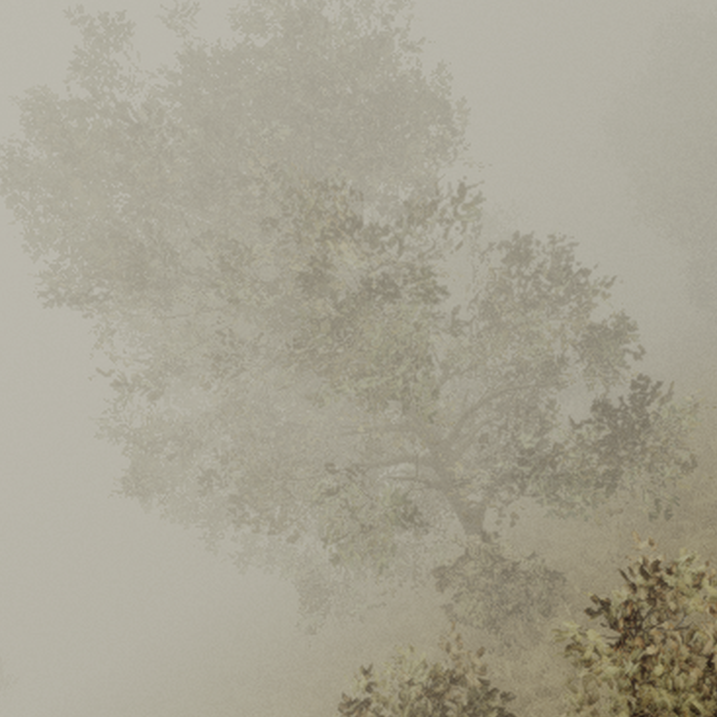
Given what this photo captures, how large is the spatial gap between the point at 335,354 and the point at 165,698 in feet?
86.1

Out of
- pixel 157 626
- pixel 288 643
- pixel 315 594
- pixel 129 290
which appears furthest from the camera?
pixel 157 626

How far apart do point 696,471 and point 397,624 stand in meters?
9.90

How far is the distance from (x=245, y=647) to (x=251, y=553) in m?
8.48

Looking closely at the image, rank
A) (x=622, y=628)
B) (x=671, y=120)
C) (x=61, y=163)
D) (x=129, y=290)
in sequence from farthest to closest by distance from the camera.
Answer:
(x=671, y=120) > (x=61, y=163) > (x=129, y=290) > (x=622, y=628)

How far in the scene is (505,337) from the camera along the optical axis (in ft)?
49.3

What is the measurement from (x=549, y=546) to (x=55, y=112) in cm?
1740

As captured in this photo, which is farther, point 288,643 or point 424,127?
point 288,643

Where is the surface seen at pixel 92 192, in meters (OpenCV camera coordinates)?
(-5.69, -3.63, 13.77)

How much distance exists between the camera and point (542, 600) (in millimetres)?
13459

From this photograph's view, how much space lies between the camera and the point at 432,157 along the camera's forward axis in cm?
1692

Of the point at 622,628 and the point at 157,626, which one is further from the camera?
the point at 157,626

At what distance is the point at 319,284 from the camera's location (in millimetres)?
11986

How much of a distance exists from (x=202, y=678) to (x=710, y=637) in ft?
100

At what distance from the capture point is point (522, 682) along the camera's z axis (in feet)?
39.6

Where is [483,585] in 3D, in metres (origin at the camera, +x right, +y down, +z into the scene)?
(2.75, 4.85, 13.56)

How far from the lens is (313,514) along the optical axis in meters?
20.5

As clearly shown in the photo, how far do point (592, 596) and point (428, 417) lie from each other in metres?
4.94

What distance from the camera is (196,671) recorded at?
3366cm

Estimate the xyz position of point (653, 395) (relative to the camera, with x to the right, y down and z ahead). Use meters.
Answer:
(6.68, 0.81, 13.70)

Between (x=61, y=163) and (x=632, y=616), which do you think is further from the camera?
(x=61, y=163)
